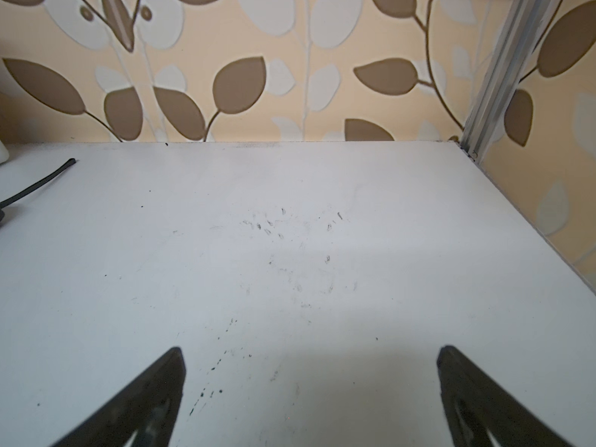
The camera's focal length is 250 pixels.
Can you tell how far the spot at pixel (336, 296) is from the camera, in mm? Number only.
234
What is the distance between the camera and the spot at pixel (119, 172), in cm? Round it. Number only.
41
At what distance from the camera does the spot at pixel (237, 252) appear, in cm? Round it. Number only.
28
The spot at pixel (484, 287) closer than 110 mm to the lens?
No
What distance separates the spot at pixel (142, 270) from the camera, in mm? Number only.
263
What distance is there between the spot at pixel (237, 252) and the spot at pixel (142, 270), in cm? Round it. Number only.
10
